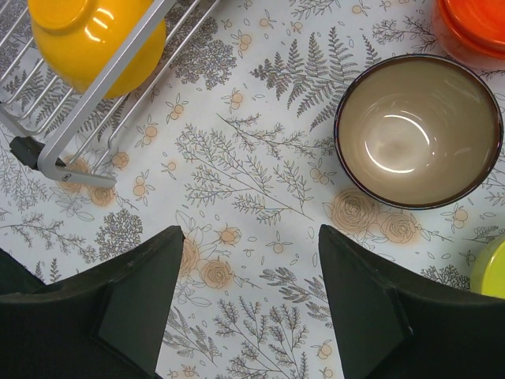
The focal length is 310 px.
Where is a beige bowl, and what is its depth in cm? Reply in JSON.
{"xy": [420, 122], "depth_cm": 26.1}
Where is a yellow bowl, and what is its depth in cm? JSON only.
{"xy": [77, 33], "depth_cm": 22.8}
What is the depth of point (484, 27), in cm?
21.4
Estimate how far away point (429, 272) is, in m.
0.264
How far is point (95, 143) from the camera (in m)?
0.325
